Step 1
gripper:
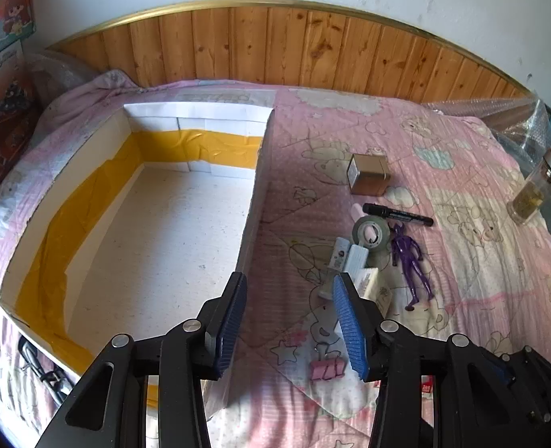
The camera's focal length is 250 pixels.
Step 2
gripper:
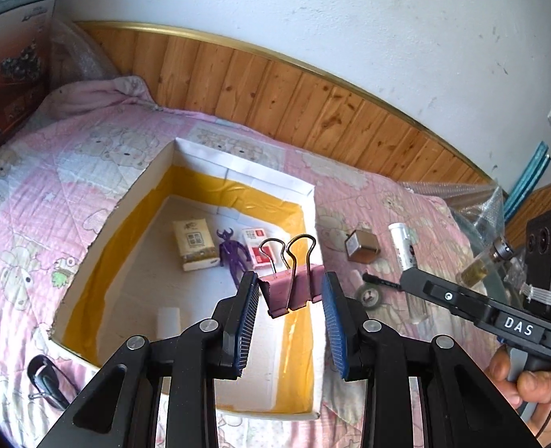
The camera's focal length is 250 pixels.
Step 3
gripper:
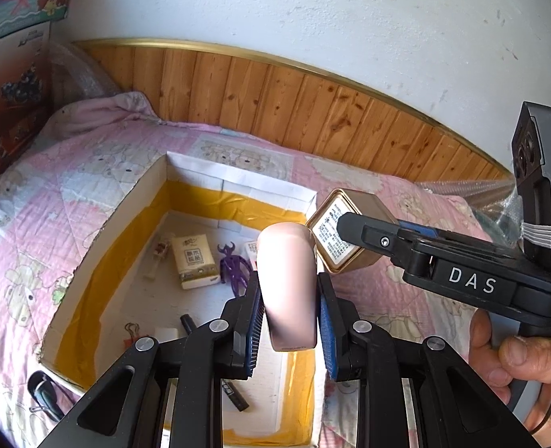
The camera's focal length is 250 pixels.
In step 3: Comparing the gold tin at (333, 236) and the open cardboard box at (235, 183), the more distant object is the open cardboard box.
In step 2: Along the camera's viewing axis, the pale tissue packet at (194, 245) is 33.2cm out.
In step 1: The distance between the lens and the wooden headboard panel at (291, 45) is 48.5cm.
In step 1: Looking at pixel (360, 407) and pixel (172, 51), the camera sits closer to pixel (360, 407).
